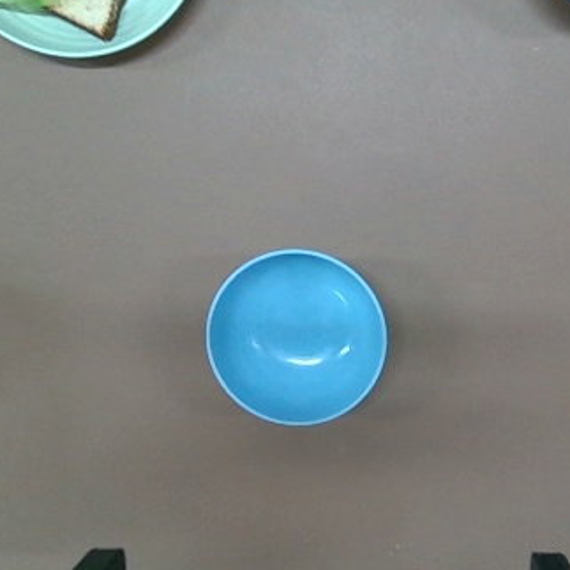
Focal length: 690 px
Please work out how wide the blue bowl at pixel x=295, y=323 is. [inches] 5 inches.
